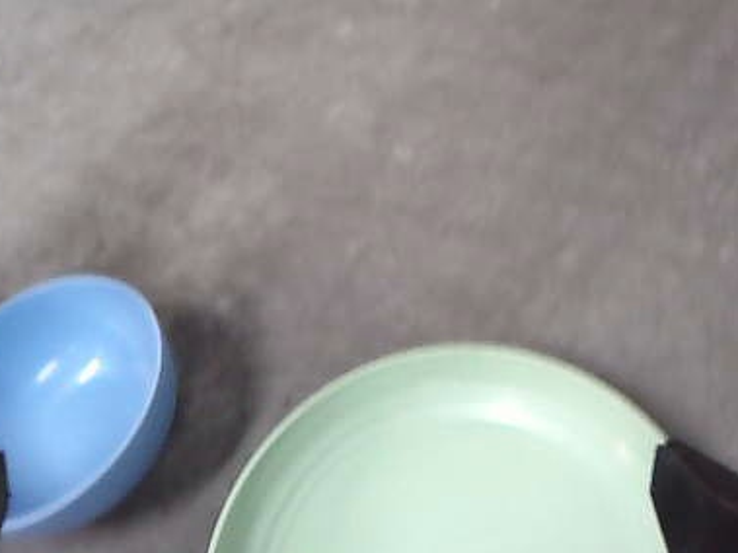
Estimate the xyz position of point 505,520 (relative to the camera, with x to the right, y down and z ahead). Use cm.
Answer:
(5.5, 9.9, 36.2)

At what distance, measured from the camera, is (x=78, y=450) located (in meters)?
0.448

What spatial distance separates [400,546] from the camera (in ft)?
1.204

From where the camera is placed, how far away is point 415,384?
0.397m

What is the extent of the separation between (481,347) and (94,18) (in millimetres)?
478

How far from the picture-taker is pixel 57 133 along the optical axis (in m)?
0.623

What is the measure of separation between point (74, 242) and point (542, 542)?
345mm

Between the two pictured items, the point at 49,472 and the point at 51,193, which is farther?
the point at 51,193

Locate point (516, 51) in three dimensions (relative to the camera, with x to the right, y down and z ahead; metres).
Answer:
(0.088, -0.134, 0.526)

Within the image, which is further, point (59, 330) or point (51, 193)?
point (51, 193)

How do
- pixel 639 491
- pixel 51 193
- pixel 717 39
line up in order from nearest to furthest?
pixel 639 491 → pixel 717 39 → pixel 51 193

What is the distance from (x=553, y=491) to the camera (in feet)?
1.190

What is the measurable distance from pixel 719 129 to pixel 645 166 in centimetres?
4.0

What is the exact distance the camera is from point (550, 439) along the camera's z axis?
1.226 feet

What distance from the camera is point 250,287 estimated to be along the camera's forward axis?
48.3 cm

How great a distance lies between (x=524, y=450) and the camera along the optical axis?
37.6cm

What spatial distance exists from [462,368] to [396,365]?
3.0 cm

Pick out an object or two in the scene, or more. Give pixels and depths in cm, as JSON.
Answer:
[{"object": "bowl", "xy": [53, 396], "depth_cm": 47.1}, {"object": "plate", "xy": [450, 546], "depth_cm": 36.2}]
